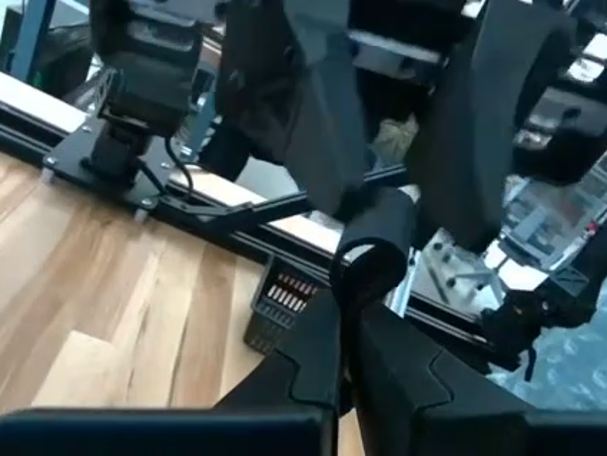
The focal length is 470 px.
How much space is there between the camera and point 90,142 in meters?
0.568

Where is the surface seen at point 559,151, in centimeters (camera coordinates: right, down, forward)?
(9.7, -2.9, 17.7)

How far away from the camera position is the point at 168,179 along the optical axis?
1.981ft

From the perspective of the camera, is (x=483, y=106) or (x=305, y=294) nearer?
(x=483, y=106)

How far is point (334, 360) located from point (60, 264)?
1.373ft

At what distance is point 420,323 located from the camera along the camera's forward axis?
667mm

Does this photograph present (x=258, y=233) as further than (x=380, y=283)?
Yes

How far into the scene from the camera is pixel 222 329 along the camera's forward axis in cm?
46.4

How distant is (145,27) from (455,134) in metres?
0.109

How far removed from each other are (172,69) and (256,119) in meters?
0.042

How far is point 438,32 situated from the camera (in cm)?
15.2

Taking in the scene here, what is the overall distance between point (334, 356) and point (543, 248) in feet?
11.517

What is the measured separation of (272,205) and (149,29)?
1.348ft

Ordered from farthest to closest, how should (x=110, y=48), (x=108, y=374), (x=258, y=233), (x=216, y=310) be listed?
(x=258, y=233) → (x=216, y=310) → (x=108, y=374) → (x=110, y=48)

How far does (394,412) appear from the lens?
6.8 centimetres

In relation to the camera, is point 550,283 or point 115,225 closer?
point 115,225

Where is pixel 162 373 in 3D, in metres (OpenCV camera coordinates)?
(-0.118, 0.122, 0.383)

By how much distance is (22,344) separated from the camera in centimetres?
33.9

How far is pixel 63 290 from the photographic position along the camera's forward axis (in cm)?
40.0

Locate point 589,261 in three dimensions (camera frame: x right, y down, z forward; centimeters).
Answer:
(41.0, 4.8, 66.6)

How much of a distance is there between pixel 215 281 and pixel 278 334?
4.59 inches

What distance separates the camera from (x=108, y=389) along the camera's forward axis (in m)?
0.345

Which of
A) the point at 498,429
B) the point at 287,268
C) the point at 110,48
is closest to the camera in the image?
the point at 498,429
